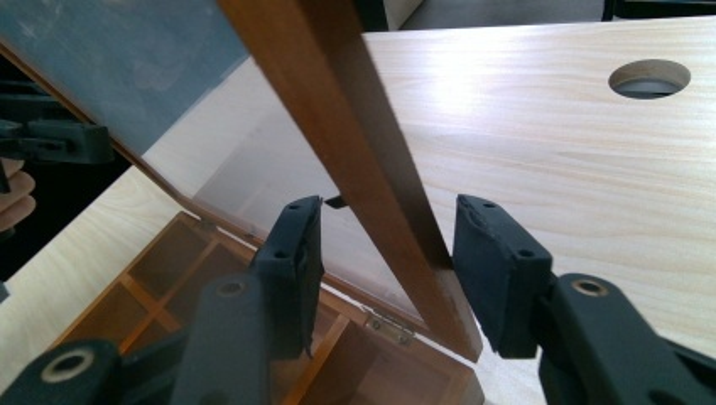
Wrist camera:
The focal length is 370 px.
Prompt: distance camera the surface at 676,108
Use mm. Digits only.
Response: 257

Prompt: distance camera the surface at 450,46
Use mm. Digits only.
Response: 414

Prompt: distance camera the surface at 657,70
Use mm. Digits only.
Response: 286

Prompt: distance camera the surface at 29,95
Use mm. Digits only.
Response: 253

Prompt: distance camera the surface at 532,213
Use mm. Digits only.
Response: 247

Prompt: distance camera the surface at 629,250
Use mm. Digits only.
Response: 209

